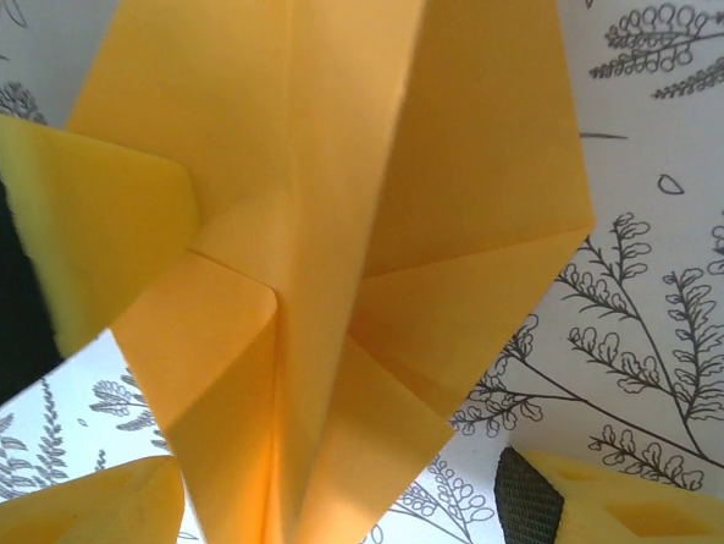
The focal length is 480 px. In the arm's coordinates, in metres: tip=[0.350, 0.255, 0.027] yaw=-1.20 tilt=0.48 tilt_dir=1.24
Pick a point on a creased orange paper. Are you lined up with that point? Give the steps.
Creased orange paper: pixel (297, 146)
Where the gripper would land: (345, 471)
Offset right in the picture ≈ -0.012 m
Offset up in the picture ≈ 0.064 m
Picture right, in the arm's axes = (cos(yaw), sin(yaw)) = (cos(-1.20), sin(-1.20)) = (0.362, -0.932)
Picture up, in the arm's axes = (-sin(yaw), cos(yaw)) = (0.932, 0.362)
Move = offset right * picture right + offset up * picture up = -0.012 * (0.362, -0.932) + 0.064 * (0.932, 0.362) = (0.055, 0.034) m
Goal = tip + move = (0.350, 0.255) + (0.055, 0.034) = (0.405, 0.289) m
Distance to move = sqrt(0.055^2 + 0.034^2) = 0.065 m
Lined up (within 0.02 m)? 0.065 >= 0.02, so no
